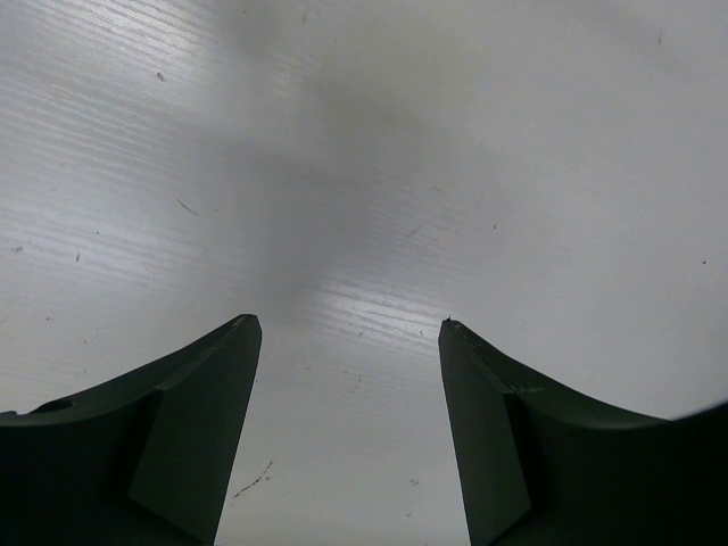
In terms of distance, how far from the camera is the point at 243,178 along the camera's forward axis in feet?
0.688

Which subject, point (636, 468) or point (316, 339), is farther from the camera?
point (316, 339)

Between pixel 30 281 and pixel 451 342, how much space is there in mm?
198

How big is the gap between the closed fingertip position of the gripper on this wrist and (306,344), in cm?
11.7

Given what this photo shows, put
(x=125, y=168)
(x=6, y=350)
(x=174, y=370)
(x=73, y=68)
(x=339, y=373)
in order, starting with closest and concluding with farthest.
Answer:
(x=174, y=370)
(x=73, y=68)
(x=125, y=168)
(x=6, y=350)
(x=339, y=373)

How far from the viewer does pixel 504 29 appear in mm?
208

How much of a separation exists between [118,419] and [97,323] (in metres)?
0.185

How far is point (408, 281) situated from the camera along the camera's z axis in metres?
0.259

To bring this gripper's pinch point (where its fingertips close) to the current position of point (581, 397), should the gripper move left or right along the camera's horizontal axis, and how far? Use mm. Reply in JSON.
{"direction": "right", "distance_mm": 47}

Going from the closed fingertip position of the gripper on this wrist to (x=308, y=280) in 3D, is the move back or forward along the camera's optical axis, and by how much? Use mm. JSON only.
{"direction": "forward", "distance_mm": 93}

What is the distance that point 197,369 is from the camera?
97mm

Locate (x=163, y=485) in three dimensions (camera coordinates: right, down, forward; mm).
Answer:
(-37, 38, 81)

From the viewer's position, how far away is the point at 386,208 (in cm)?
23.5

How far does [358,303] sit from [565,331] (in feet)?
0.511

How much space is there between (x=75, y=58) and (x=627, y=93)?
264mm

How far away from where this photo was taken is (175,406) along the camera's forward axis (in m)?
0.086

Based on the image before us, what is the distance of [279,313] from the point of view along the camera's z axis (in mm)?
247

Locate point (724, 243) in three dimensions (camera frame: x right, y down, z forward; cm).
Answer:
(25.4, -2.3, 31.1)

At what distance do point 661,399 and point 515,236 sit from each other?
0.789 feet

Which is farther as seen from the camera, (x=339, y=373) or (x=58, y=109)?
(x=339, y=373)

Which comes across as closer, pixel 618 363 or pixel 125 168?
pixel 125 168

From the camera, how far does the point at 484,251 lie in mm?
263

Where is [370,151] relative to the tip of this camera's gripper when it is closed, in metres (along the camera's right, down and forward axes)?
(0.009, -0.078, 0.070)

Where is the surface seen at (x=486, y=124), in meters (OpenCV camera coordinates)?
(0.062, -0.078, 0.227)

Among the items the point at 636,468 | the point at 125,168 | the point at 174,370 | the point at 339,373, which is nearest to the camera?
the point at 636,468

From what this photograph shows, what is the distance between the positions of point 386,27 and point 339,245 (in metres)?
0.105

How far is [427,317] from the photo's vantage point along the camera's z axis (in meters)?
0.275
